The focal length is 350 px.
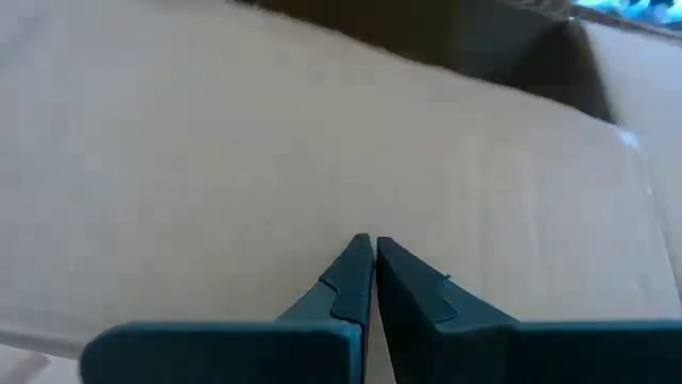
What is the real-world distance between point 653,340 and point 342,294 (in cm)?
4.6

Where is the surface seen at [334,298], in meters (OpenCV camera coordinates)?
(-0.002, 0.020, 0.066)

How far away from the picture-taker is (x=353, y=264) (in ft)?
0.273

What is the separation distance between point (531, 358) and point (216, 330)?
0.032 metres

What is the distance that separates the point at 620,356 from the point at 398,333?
49 mm

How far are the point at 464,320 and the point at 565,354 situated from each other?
25 millimetres

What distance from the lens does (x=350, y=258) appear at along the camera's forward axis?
8.6 centimetres

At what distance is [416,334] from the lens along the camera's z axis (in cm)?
6.6

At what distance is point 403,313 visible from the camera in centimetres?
7.3

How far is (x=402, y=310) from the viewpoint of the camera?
0.242 feet

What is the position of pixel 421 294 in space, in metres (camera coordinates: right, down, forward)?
(0.015, 0.020, 0.068)

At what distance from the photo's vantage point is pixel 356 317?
0.197ft

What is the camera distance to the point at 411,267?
0.081 m

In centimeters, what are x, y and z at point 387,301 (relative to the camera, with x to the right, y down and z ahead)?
(1.1, 2.6, 8.6)

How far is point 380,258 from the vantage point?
9.2cm

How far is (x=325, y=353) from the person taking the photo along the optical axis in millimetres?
34
